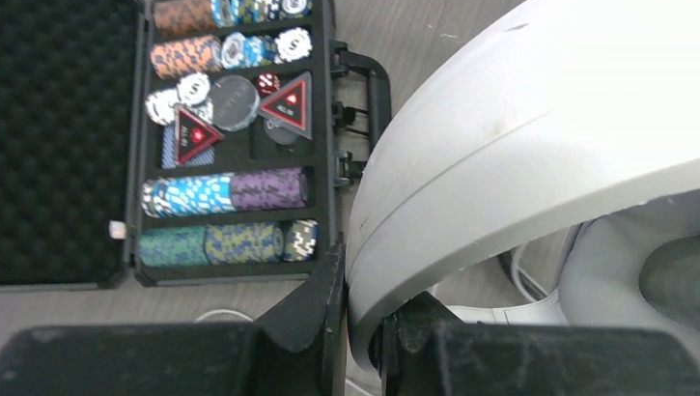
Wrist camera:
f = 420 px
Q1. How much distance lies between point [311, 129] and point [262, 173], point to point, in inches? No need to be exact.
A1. 3 inches.

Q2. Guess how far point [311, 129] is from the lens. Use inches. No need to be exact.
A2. 17 inches.

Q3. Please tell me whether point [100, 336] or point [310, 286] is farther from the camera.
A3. Point [310, 286].

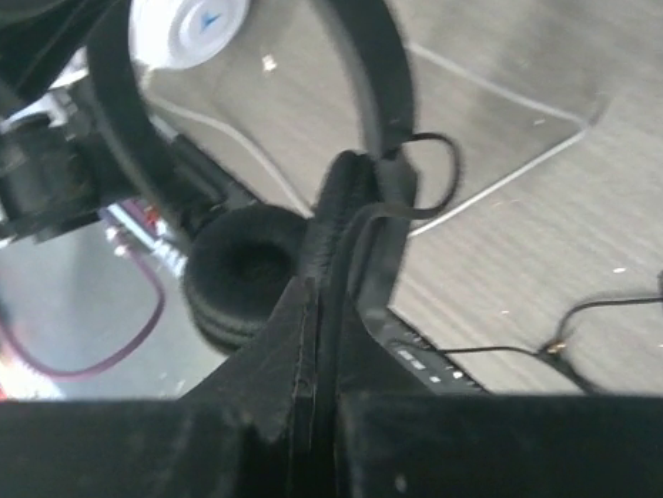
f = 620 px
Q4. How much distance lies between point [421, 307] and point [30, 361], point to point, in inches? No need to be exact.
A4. 25 inches.

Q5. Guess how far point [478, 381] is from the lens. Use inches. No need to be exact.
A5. 17 inches.

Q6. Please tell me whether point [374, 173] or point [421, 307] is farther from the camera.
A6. Point [421, 307].

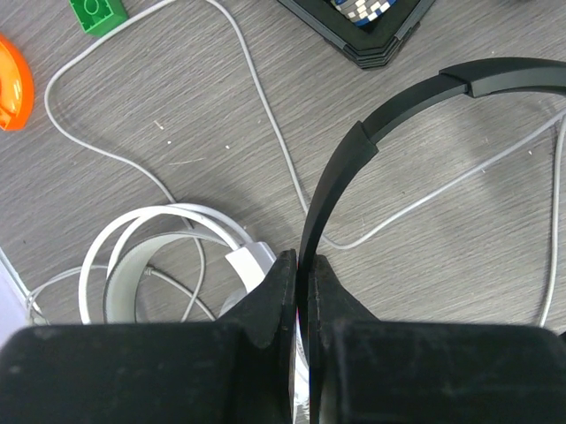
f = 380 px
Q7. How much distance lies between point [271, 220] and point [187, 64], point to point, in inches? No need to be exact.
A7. 6 inches.

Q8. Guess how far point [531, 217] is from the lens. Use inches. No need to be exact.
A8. 11 inches.

